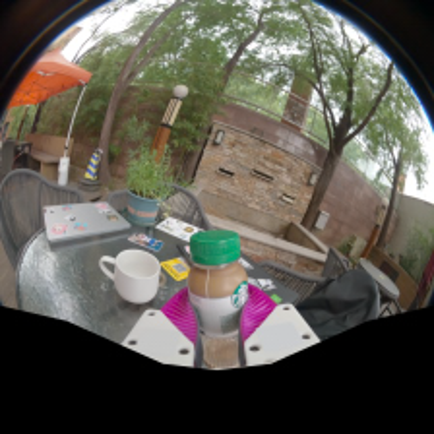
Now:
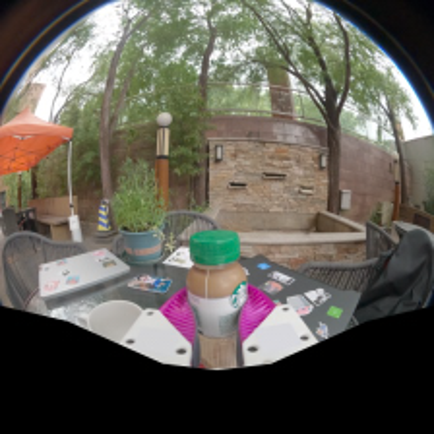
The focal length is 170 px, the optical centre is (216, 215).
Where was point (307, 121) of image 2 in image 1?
[312, 137]
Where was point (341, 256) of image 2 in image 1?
[300, 268]
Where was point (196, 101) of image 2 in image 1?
[217, 85]
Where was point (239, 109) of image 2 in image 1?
[252, 102]
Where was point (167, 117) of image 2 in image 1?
[184, 90]
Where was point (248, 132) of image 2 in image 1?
[253, 128]
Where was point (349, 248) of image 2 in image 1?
[309, 265]
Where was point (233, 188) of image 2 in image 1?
[221, 174]
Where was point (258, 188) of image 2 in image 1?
[244, 182]
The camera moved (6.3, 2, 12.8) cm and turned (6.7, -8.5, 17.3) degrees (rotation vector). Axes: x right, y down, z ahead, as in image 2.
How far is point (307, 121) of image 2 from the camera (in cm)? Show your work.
Same point in image 1: (312, 137)
Lens distortion: too large to triangulate
Estimated depth ≈ 303.1 cm
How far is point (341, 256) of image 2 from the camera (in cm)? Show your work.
Same point in image 1: (300, 268)
Lens distortion: too large to triangulate
Estimated depth ≈ 151.0 cm
